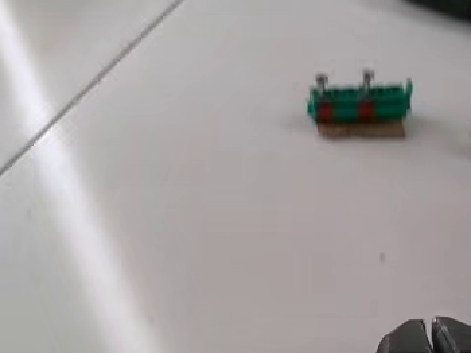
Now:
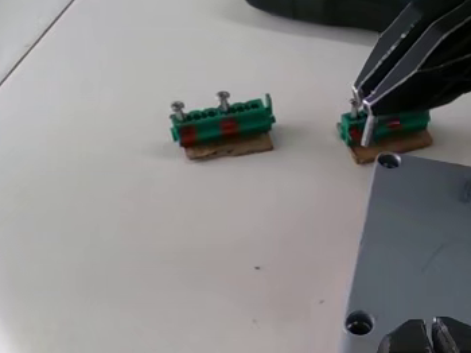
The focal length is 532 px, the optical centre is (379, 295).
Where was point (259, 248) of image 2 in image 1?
[386, 239]
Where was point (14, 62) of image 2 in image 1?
[157, 17]
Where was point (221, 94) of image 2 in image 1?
[366, 73]
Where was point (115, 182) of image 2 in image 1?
[246, 149]
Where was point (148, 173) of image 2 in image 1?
[280, 144]
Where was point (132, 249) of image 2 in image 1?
[259, 220]
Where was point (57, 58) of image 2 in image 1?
[198, 18]
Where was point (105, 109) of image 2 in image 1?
[241, 75]
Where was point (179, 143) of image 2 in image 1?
[313, 117]
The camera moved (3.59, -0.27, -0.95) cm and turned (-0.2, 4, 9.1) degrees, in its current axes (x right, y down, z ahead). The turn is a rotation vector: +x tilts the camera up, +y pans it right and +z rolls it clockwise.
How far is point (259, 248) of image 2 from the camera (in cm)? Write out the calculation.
Same point in image 1: (386, 239)
Lens distortion: small
Without the rotation = (386, 239) rotated by (0.2, -4, -9.1) degrees = (340, 240)
Disparity in x = 340 - 259 = 81 px
Pixels from centre = 340 - 379 = -39 px
Depth = (focal length * move right - pixels from centre * move ahead) / disparity = (532 * 3.59 - (-39) * (-0.95)) / 81 = (1909.88 - 37.05) / 81 = 1872.83 / 81 = 23.1 cm
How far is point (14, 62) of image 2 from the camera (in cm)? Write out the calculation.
Same point in image 1: (157, 17)
Lens distortion: too large to triangulate
Depth: about 28.1 cm
